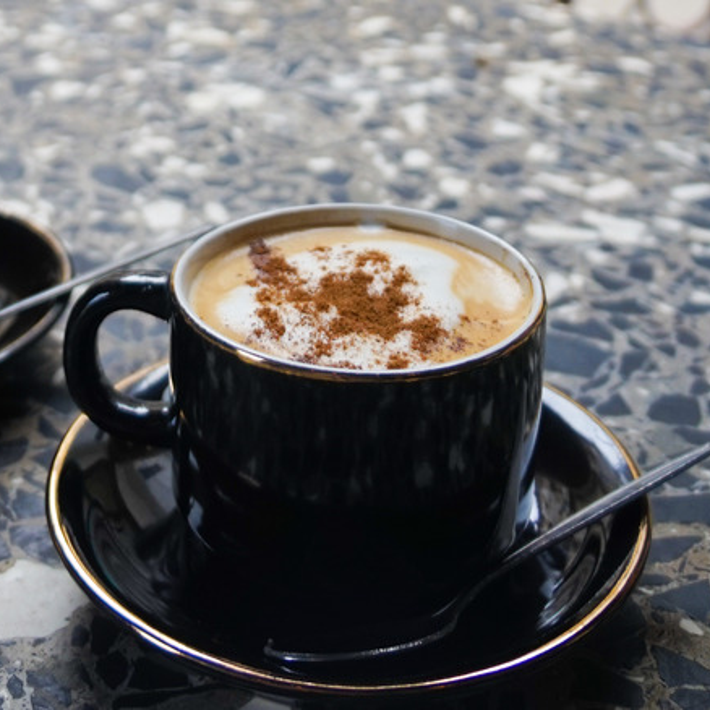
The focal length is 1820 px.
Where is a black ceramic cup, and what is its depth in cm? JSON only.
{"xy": [331, 435], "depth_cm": 39.2}
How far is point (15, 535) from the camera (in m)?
0.466
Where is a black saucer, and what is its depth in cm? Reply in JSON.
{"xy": [230, 620], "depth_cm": 41.6}
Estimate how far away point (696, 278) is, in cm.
57.4
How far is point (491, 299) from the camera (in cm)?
43.5
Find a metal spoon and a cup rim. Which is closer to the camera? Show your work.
Metal spoon: pixel (508, 564), depth ≈ 41.8 cm
Cup rim: pixel (354, 219), depth ≈ 46.9 cm
Comparison: 41.8 < 46.9
Closer: metal spoon
